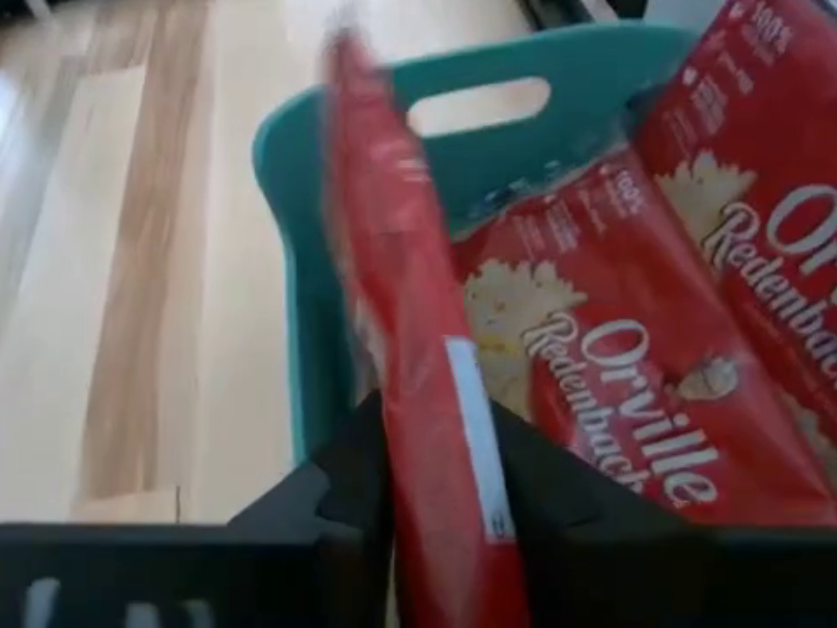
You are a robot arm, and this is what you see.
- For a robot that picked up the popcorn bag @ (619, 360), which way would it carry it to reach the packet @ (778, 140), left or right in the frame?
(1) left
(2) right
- (2) right
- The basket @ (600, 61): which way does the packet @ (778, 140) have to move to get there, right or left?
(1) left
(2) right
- (1) left
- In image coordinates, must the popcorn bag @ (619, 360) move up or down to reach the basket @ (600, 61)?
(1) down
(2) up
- (2) up
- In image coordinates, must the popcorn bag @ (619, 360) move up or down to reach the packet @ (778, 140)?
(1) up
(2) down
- (1) up
